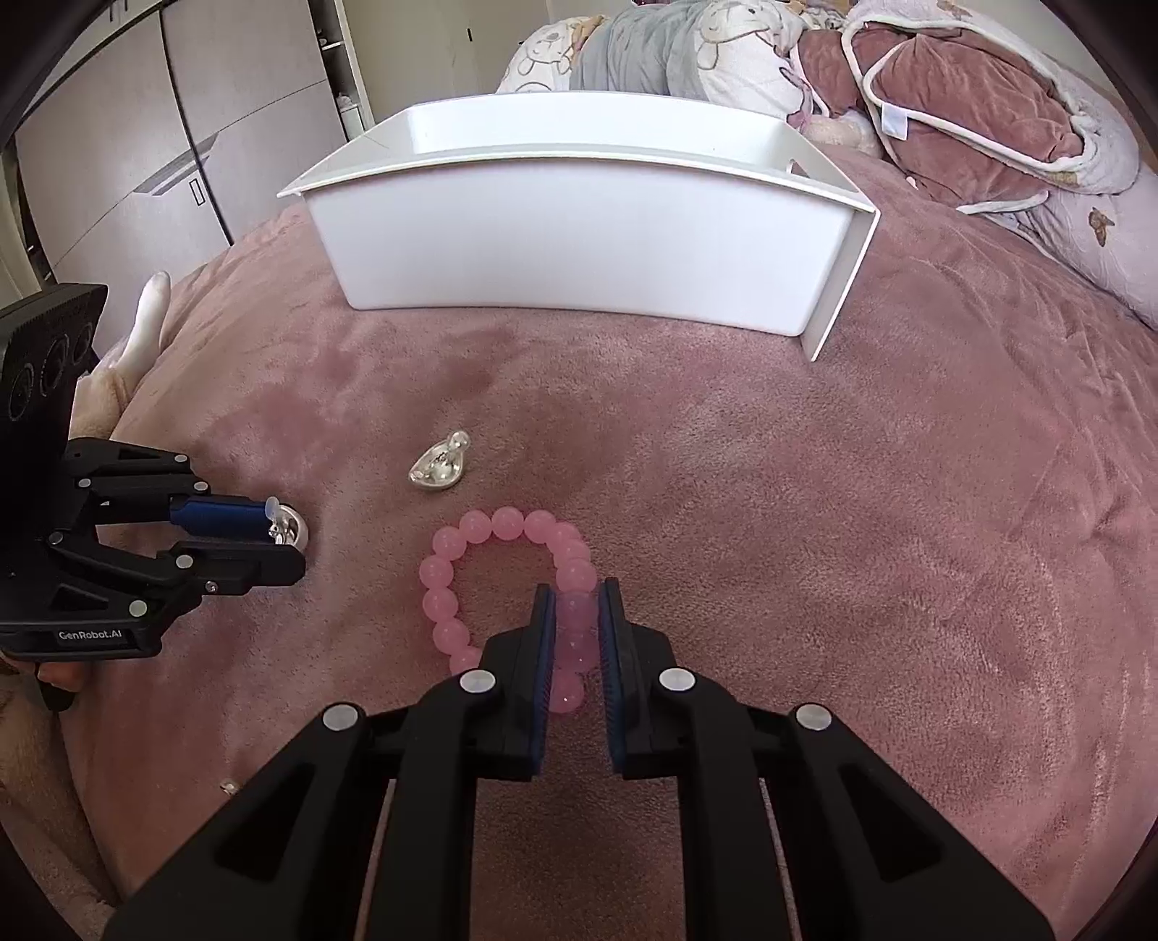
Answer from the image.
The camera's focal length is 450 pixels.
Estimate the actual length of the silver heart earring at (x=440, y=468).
around 28 millimeters
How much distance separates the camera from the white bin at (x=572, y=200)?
around 173 millimeters
